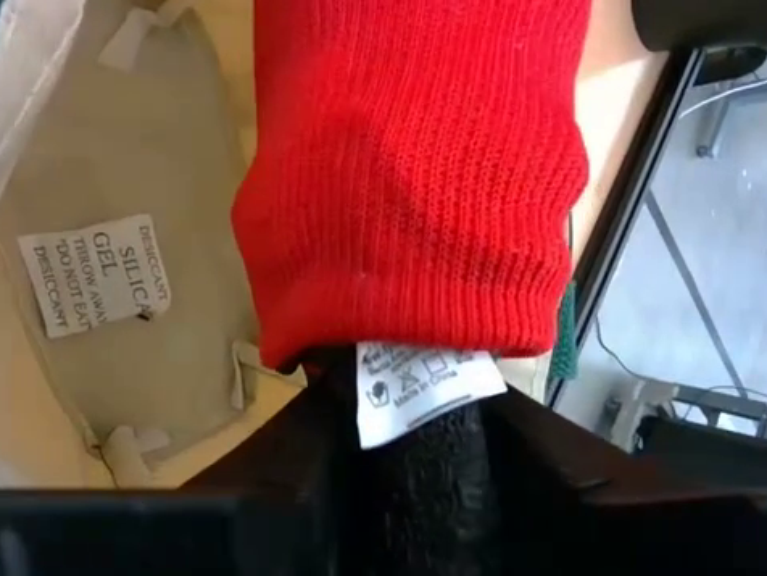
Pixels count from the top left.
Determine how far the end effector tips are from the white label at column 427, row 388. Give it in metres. 0.032
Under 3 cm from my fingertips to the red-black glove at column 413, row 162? No.
